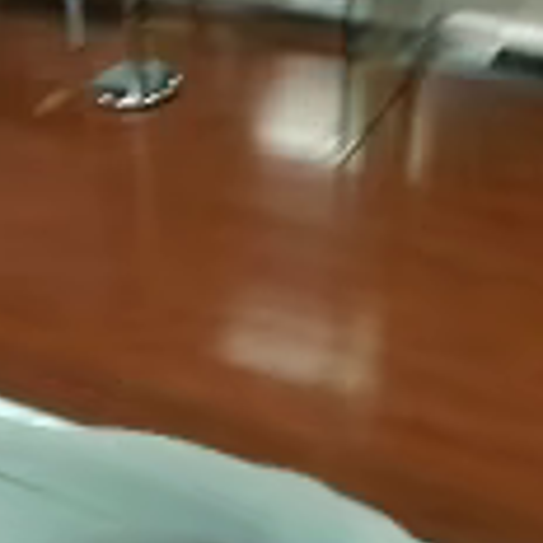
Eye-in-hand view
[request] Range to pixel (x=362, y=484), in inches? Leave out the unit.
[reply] 35.6
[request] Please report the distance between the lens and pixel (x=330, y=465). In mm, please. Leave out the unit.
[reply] 923
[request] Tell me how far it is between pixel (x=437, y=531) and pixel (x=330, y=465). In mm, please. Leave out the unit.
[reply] 112
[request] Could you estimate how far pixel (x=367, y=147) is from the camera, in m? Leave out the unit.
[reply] 1.314
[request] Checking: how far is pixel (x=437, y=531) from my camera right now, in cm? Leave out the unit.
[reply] 86.5
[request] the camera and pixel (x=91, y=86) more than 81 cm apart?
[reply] Yes.
